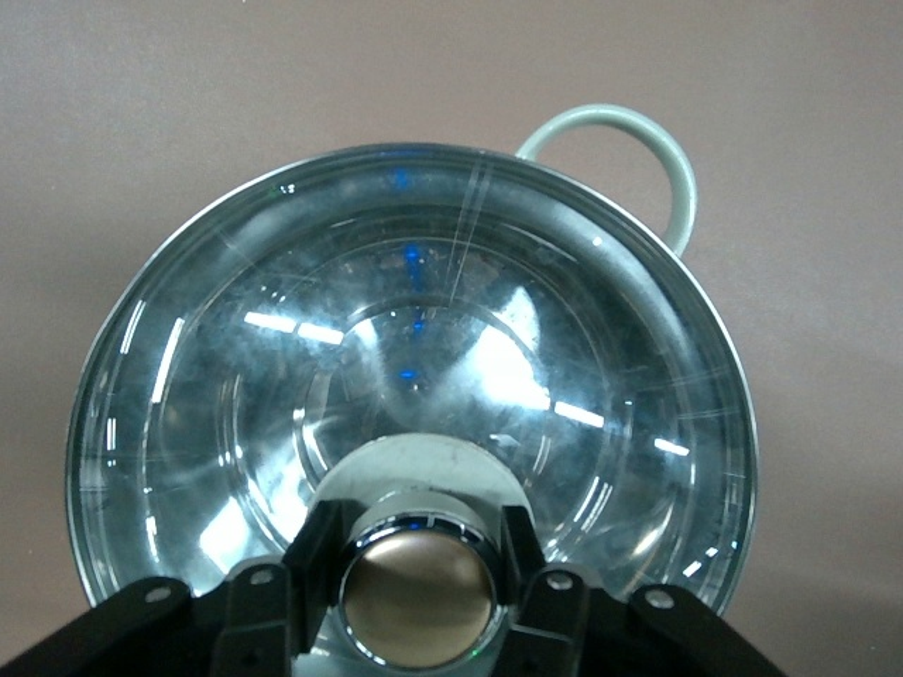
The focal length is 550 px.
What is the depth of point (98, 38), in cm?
28.7
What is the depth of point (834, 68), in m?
0.31
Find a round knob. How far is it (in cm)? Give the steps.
Pixel: (419, 593)
Endpoints: (344, 618), (489, 581)
Span in the image = √((489 - 344)² + (618 - 581)²) = 150 px
True span ≈ 3.8 cm
Depth = focal length · true span / span in the image = 550 · 3.8 / 150 = 13.9 cm
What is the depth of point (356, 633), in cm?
13.7
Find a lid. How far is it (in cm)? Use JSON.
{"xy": [423, 339], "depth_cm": 28.7}
